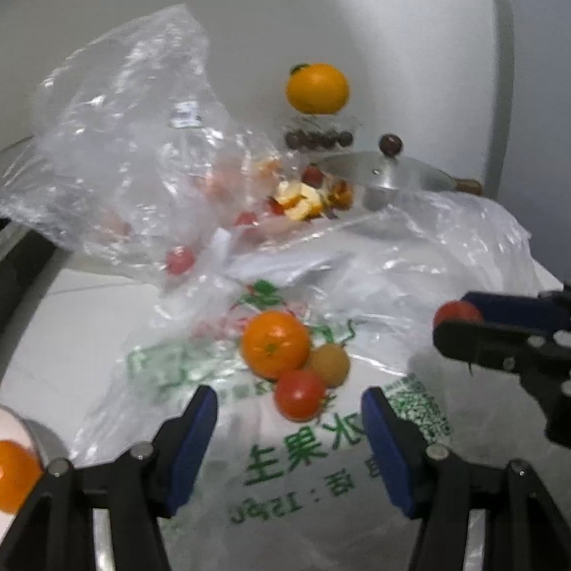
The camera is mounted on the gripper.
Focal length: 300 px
depth at the large orange mandarin at (276, 342) (cm): 16.4
width of the large orange mandarin at (276, 342) (cm): 3.9
